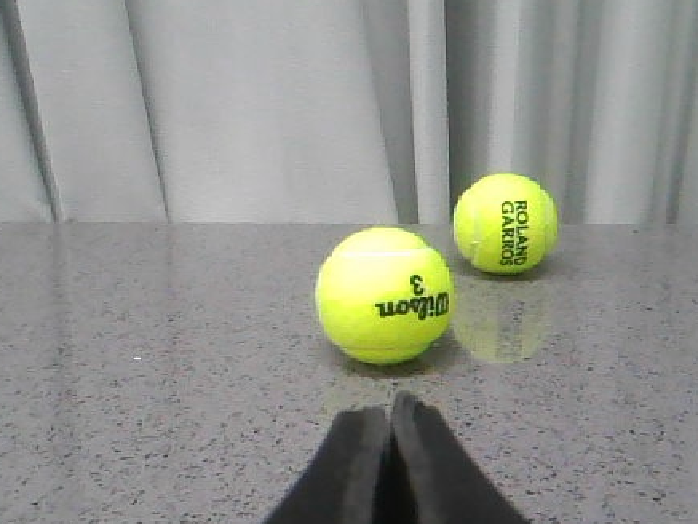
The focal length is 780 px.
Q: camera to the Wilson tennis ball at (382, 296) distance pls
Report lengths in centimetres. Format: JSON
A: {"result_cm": 36.1}
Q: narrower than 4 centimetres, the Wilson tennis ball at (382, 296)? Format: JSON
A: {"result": false}
